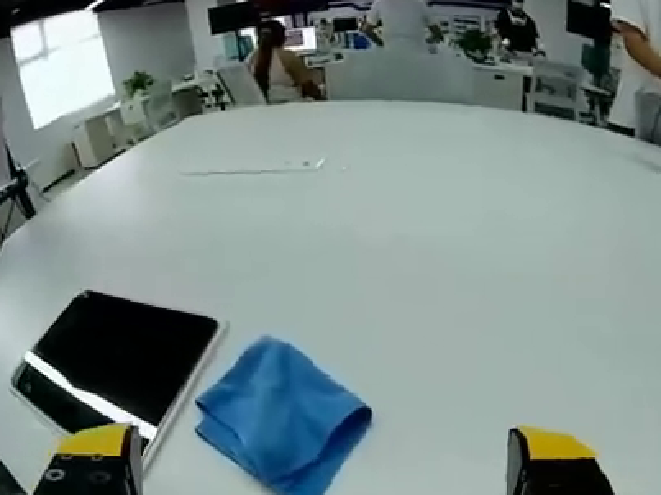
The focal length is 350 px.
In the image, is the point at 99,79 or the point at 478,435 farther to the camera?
the point at 99,79

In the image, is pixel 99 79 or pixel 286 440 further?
pixel 99 79

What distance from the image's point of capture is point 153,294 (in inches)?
13.16

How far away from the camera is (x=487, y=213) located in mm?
422

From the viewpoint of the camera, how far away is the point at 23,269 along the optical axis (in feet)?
1.375

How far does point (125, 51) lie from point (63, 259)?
5457mm

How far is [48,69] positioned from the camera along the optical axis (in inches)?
115.63

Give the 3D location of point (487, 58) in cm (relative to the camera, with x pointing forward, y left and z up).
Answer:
(291.4, -164.1, 197.6)

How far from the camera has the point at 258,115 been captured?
1024 mm

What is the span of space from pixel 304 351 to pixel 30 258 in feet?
1.822

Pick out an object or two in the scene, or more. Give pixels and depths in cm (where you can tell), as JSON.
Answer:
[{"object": "white tabletop", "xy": [483, 256], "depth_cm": 34.9}, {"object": "mirror", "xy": [117, 359]}, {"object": "cleaning cloth", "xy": [282, 417], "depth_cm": 19.5}]

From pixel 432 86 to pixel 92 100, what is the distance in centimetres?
483.5

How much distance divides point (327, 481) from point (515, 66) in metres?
3.600

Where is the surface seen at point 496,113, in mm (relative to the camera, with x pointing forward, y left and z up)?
(879, -488, 398)

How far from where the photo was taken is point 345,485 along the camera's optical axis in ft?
0.565

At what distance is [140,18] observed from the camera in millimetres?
4029

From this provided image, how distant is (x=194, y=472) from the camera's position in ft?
0.587

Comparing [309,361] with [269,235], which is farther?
[269,235]
